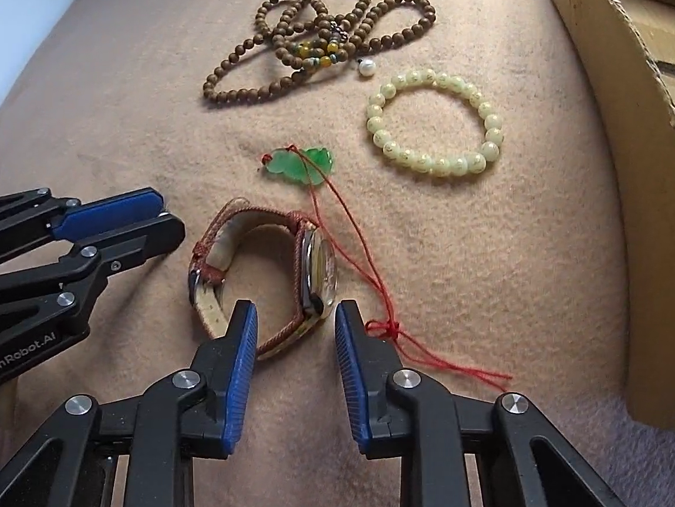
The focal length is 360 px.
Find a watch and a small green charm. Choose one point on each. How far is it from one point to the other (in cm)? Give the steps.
Watch: at (213, 252), depth ~ 14.4 cm
Small green charm: at (285, 163), depth ~ 16.2 cm
Gap in the image plane ~ 4.8 cm
Depth gap = 16.2 - 14.4 = 1.8 cm
Distance = sqrt(gap in the image plane**2 + depth gap**2) = sqrt(4.8**2 + 1.8**2) = 5.1 cm
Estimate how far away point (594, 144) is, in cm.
11.6
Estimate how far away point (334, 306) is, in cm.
13.3
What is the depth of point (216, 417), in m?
0.067
